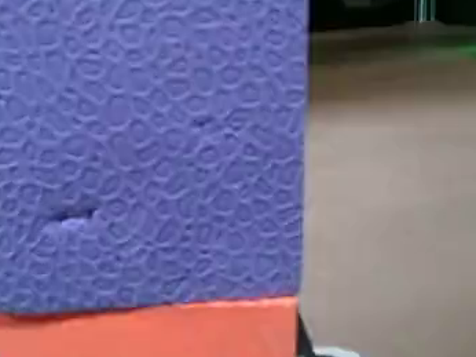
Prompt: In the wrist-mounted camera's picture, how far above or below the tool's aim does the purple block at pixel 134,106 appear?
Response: 0.064 m up

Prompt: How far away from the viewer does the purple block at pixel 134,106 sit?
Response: ~0.092 m

